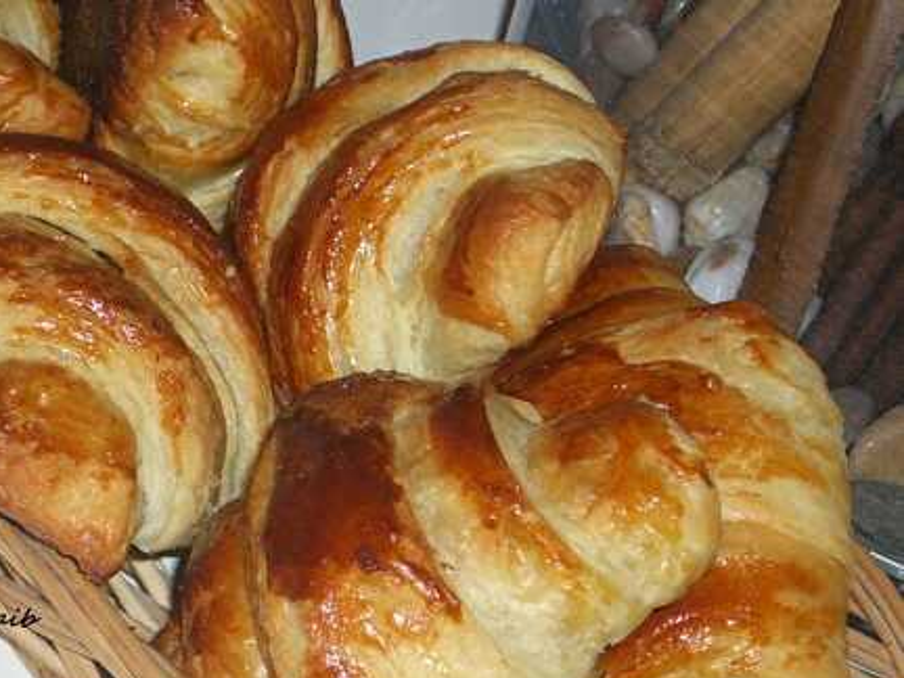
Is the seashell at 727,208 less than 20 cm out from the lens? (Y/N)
N

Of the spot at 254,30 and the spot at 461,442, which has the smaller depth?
the spot at 461,442

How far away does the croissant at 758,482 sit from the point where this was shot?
35 cm

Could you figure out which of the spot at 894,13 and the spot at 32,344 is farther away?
the spot at 894,13

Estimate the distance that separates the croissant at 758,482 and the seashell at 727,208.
17 cm

